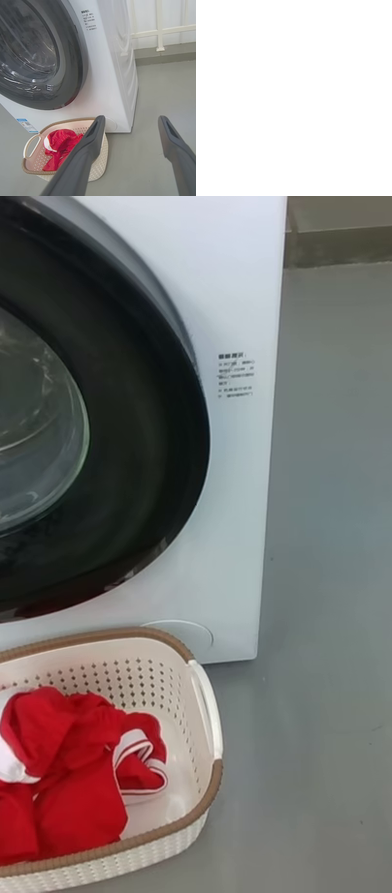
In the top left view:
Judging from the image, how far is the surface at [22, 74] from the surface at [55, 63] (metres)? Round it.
Around 0.17 m
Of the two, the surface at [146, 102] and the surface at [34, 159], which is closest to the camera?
The surface at [34, 159]
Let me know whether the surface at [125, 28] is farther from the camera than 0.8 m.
No
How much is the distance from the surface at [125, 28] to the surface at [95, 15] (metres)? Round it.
Around 0.25 m
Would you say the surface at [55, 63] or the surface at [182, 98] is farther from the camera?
The surface at [182, 98]
